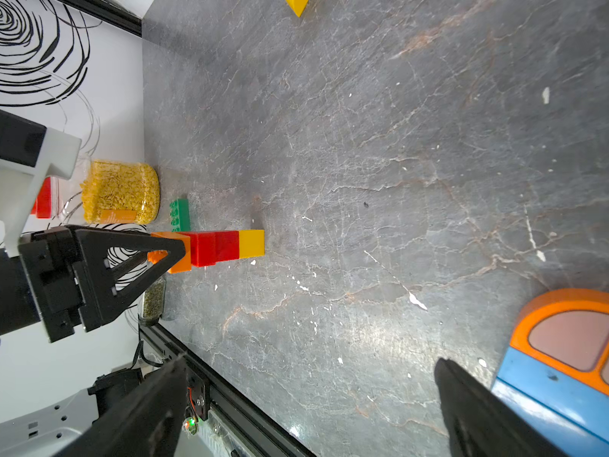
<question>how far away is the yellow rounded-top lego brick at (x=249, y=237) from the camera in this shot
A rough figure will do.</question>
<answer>The yellow rounded-top lego brick at (x=249, y=237) lies at roughly 0.32 m from the camera.</answer>
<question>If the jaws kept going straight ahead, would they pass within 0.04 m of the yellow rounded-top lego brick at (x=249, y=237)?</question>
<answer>no</answer>
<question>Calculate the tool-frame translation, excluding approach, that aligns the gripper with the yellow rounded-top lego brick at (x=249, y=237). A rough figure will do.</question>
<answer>The sideways and vertical offset from the gripper's axis to the yellow rounded-top lego brick at (x=249, y=237) is 0.08 m left and 0.06 m down.</answer>
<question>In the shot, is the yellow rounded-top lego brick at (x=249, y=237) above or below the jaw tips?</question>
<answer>The yellow rounded-top lego brick at (x=249, y=237) appears above the jaw tips in the shot.</answer>
